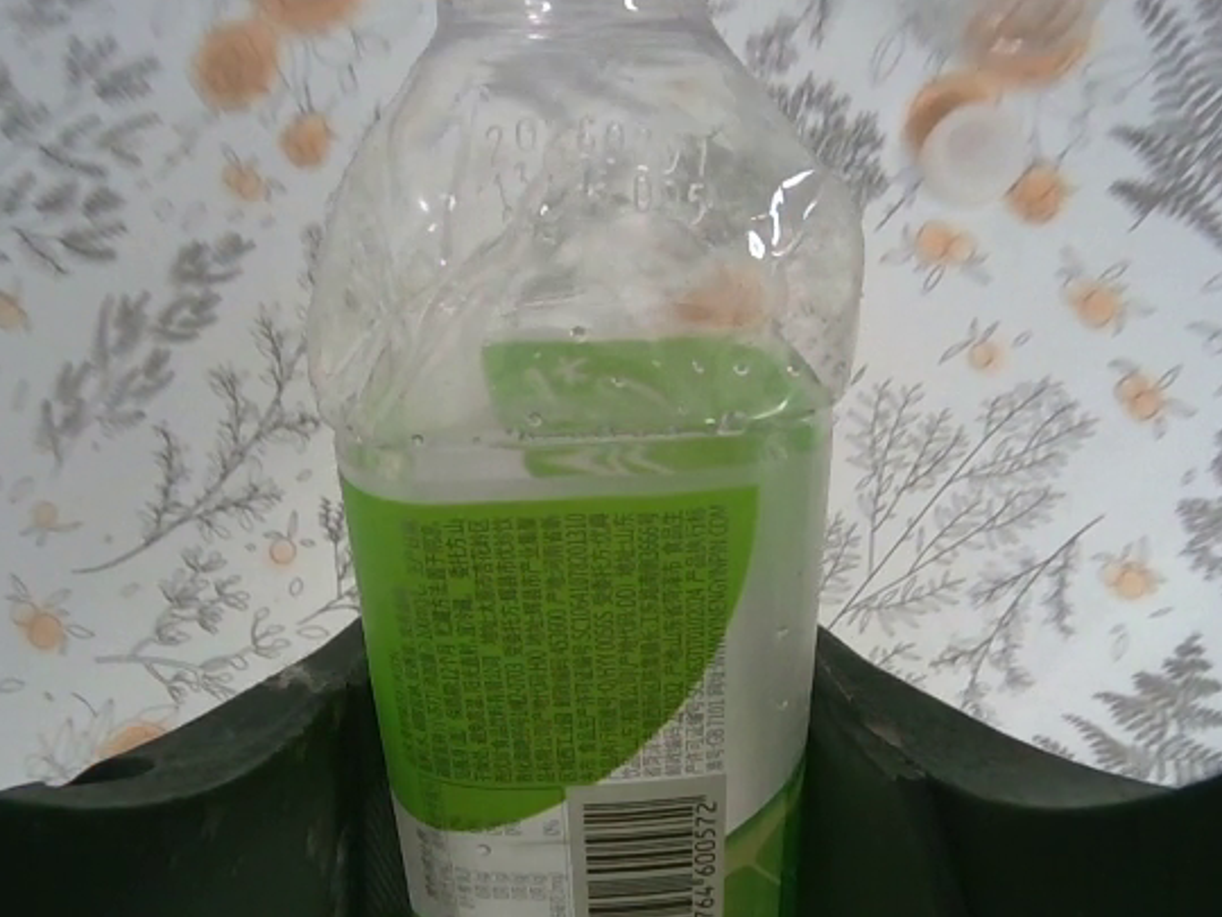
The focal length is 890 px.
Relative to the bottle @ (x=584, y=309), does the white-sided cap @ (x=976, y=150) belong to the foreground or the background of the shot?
The background.

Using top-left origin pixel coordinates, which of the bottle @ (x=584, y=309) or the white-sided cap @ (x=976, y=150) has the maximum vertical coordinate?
The bottle.

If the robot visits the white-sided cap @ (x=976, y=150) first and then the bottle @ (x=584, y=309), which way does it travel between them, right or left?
Left.

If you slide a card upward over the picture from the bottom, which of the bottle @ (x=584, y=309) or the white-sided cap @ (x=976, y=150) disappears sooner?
The bottle.

